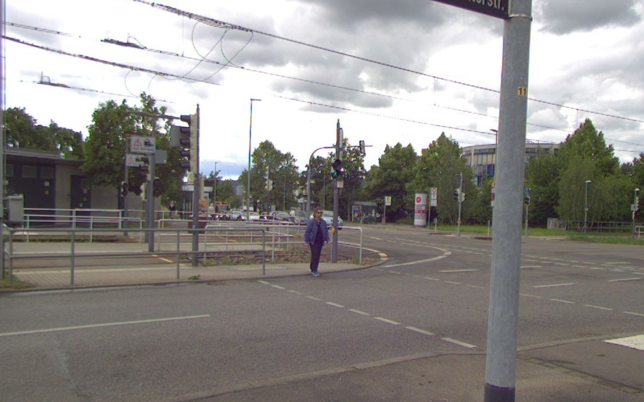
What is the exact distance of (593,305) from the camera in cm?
892

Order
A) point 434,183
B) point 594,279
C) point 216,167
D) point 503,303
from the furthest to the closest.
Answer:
point 216,167
point 434,183
point 594,279
point 503,303

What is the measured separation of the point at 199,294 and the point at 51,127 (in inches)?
2197

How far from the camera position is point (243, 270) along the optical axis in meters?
12.0

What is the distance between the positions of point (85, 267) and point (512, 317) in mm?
9150

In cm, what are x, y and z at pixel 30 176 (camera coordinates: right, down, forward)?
(-1548, -124, 2890)

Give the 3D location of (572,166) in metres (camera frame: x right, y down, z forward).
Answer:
(24.82, -3.23, 54.29)

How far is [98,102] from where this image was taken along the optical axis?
30.2 metres

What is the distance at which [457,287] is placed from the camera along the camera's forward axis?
1081 centimetres

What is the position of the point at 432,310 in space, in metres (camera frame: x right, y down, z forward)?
(1.63, 1.55, 8.02)

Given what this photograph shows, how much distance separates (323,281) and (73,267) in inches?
223

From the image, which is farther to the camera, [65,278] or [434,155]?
[434,155]

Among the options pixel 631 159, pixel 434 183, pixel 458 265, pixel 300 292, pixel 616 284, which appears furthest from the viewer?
pixel 631 159

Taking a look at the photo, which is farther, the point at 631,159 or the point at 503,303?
the point at 631,159

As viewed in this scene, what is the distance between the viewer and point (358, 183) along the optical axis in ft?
254

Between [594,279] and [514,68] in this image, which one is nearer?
[514,68]

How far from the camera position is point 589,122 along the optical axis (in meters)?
65.6

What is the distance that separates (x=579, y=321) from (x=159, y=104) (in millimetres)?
28855

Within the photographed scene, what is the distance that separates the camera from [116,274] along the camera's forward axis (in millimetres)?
10798

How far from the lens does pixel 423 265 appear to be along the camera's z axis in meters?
14.9

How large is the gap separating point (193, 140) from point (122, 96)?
1857 centimetres

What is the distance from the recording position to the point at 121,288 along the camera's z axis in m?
9.27

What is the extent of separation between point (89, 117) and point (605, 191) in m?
47.1
